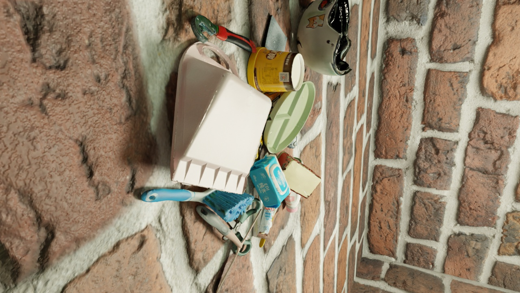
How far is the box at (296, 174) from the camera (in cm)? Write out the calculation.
Opposite edges: (277, 156), (315, 188)
Real span across the view ~ 15.3 cm
Apparent span = sqrt((315 - 277)**2 + (188 - 156)**2) = 50 px
Focal length ~ 370 px
Depth = focal length * real span / apparent span = 370 * 15.3 / 50 = 113.2 cm
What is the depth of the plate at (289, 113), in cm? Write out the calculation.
Opposite edges: (308, 81), (269, 152)
Real span across the view ~ 23.0 cm
Apparent span = sqrt((308 - 269)**2 + (152 - 81)**2) = 81 px
Depth = focal length * real span / apparent span = 370 * 23.0 / 81 = 105.1 cm
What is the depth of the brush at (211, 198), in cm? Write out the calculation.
Opposite edges: (141, 197), (246, 208)
Real span across the view ~ 21.6 cm
Apparent span = sqrt((246 - 141)**2 + (208 - 197)**2) = 106 px
Depth = focal length * real span / apparent span = 370 * 21.6 / 106 = 75.4 cm
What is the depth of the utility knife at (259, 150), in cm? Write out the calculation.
Opposite edges: (263, 133), (254, 163)
Real span across the view ~ 7.8 cm
Apparent span = sqrt((263 - 254)**2 + (163 - 133)**2) = 31 px
Depth = focal length * real span / apparent span = 370 * 7.8 / 31 = 93.1 cm
